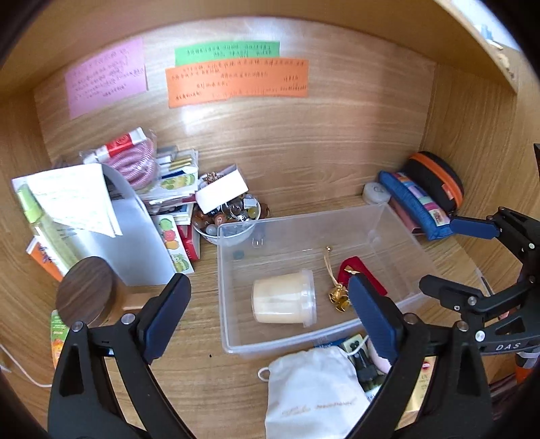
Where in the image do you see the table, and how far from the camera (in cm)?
[209, 378], 17.9 cm

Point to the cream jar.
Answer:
(284,297)

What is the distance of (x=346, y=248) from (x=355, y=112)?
9.59 inches

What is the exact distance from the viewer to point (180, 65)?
0.680 feet

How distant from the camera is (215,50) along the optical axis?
0.676 ft

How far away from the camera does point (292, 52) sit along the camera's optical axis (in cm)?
23.1

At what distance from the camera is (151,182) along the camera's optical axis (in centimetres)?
22.0

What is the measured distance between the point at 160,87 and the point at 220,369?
0.373 meters

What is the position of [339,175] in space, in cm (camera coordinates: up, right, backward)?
(8.8, 14.1, -40.1)

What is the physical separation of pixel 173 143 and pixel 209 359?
1.000 feet

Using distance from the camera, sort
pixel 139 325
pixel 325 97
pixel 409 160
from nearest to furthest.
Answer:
pixel 139 325 → pixel 325 97 → pixel 409 160

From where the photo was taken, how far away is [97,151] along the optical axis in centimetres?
18.3

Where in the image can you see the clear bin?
[398,233]

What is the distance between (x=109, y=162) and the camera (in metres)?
0.197

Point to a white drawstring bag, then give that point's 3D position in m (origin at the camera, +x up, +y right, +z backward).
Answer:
[314,388], at (-0.157, 0.041, -0.141)

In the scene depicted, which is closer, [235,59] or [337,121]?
[235,59]

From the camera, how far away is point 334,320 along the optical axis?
23.6cm

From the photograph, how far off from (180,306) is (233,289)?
0.614 feet

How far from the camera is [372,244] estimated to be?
1.073ft

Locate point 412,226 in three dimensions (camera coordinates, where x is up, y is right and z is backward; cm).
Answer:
(-1.5, 28.1, -34.0)
